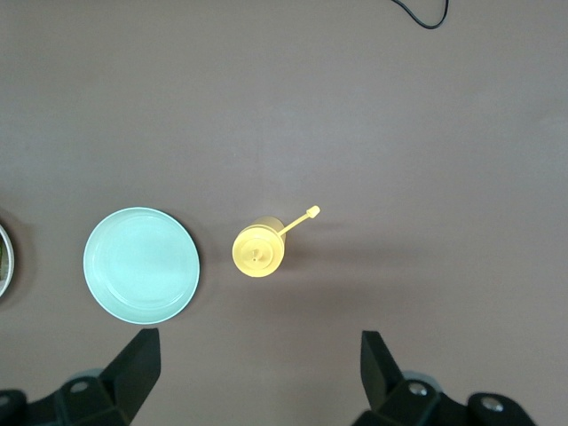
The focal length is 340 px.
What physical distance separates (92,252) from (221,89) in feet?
1.146

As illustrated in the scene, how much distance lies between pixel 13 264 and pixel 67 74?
34.7 cm

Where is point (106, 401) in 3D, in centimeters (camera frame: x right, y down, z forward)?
(-5.5, 5.8, 10.5)

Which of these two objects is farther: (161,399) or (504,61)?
(161,399)

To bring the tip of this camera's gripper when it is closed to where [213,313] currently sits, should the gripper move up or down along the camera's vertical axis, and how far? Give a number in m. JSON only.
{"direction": "down", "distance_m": 0.113}

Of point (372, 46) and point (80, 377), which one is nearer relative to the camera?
point (80, 377)

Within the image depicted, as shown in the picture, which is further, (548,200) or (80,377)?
(548,200)

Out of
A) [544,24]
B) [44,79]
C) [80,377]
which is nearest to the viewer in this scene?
[80,377]

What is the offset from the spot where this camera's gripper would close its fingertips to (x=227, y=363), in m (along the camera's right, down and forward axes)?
(-0.092, 0.203, 0.438)

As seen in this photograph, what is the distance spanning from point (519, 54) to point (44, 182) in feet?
2.673

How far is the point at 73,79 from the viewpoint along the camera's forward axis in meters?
0.577

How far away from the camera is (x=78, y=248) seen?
0.600 metres

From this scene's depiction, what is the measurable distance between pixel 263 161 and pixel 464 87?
344 mm

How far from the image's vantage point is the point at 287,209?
57.4 cm

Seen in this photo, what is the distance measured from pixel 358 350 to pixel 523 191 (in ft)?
1.235

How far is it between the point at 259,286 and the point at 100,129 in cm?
38.1

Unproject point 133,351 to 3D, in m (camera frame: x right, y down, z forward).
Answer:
(-0.057, 0.051, 0.128)

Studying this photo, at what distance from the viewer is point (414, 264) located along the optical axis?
57.0 centimetres

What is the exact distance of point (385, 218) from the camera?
566mm

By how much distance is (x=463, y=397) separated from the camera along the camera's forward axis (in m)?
0.584

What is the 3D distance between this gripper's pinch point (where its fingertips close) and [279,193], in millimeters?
420

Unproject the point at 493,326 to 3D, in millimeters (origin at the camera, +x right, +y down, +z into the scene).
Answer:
(349, 188, 572)

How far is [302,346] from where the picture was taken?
592 millimetres

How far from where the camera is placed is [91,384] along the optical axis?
0.109 meters

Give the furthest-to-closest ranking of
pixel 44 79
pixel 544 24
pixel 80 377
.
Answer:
pixel 44 79, pixel 544 24, pixel 80 377

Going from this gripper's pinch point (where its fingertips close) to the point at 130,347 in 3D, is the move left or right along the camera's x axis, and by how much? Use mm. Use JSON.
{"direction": "left", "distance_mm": 48}

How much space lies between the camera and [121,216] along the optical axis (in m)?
0.574
